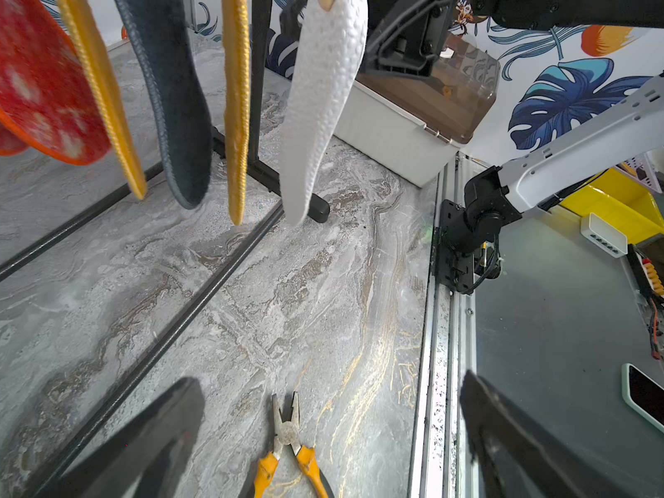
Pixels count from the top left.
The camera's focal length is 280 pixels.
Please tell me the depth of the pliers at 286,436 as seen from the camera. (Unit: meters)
0.309
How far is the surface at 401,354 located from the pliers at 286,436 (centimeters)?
18.7
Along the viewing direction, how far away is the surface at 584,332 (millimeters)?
540
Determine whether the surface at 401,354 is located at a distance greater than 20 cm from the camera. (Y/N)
Y
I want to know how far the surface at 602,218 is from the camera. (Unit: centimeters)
72.5
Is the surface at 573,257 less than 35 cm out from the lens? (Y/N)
N
